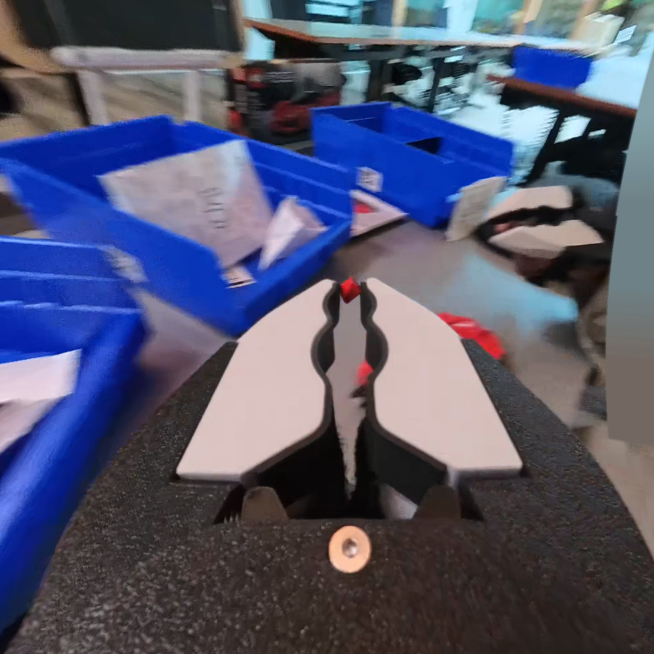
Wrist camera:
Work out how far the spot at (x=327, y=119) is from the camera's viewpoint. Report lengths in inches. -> 21.6 inches.
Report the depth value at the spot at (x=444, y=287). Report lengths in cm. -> 40.8 centimeters.
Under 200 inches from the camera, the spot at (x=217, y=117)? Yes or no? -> Yes.
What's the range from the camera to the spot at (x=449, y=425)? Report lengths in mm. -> 72 millimeters.
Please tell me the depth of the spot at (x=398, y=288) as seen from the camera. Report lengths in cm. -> 40.0 centimeters.
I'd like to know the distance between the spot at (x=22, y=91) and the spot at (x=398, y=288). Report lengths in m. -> 4.294 meters.
